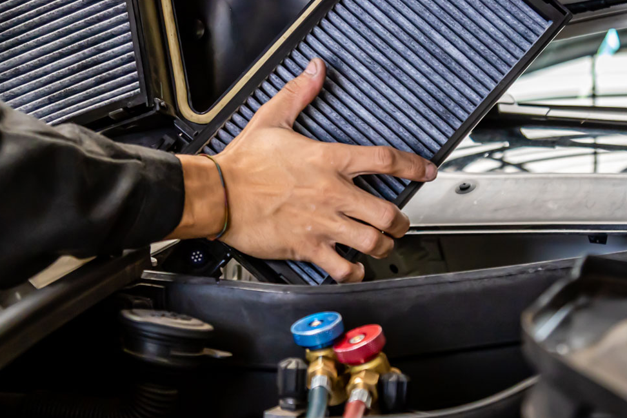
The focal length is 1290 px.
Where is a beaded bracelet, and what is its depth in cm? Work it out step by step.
Pixel: (225, 198)
Endpoints: (213, 156), (222, 237)
Apparent size = √((222 − 213)² + (237 − 156)²) = 81 px
True size ≈ 5.7 cm
Depth = focal length × true size ÷ apparent size = 1290 × 5.7 ÷ 81 = 90.8 cm
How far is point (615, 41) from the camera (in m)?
1.190
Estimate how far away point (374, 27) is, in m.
0.971
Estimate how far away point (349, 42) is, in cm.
97.2
